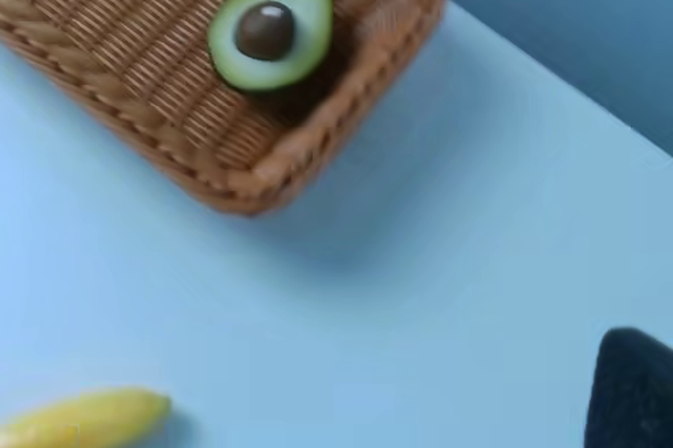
- Camera-to-avocado range?
- 445 millimetres
- If the jaws kept going straight ahead, would they pass within 20 millimetres of the avocado? Write 1 for yes and 0 for no.
- 0
